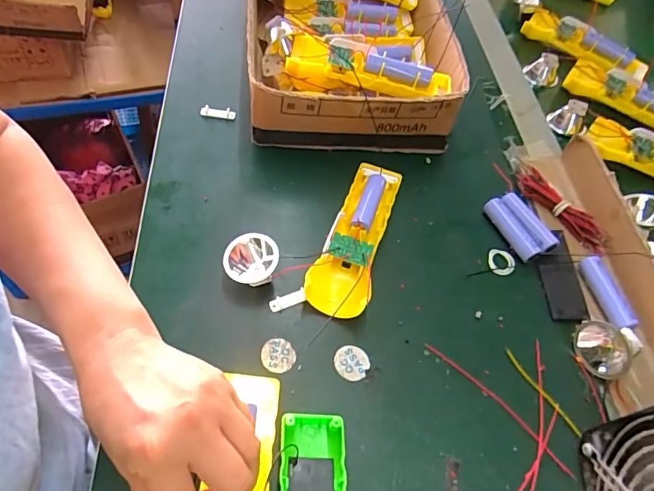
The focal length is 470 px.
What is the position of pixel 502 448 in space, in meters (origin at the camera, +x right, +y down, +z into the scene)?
(0.124, 0.145, 0.345)

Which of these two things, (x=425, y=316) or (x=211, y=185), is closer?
(x=425, y=316)

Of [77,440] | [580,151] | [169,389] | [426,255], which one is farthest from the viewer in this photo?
[580,151]

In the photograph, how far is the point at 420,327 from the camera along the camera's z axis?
1.279 feet

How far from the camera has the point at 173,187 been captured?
1.422 ft

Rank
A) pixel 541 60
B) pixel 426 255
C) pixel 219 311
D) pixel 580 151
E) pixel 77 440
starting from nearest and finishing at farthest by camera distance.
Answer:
pixel 77 440
pixel 219 311
pixel 426 255
pixel 580 151
pixel 541 60

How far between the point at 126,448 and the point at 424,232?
1.021 ft

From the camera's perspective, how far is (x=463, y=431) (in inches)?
13.74

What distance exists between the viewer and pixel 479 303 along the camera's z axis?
0.409 meters

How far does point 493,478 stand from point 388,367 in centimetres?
10.0

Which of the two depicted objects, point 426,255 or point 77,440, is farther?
point 426,255

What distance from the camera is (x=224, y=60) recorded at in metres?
0.551

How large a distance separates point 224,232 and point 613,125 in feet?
1.458

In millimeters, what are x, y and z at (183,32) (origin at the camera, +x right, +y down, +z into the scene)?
(-177, -259, 557)

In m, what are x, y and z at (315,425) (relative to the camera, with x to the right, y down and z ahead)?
(-0.009, 0.127, 0.332)

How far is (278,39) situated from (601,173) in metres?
0.334

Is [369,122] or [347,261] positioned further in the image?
[369,122]

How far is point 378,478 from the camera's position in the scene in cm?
32.2

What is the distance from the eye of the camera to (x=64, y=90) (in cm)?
74.1

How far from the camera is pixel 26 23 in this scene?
0.627 m

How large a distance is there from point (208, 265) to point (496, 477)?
267 millimetres

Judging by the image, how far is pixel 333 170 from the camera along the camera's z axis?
46.8 cm

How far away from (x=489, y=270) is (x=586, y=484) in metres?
0.172
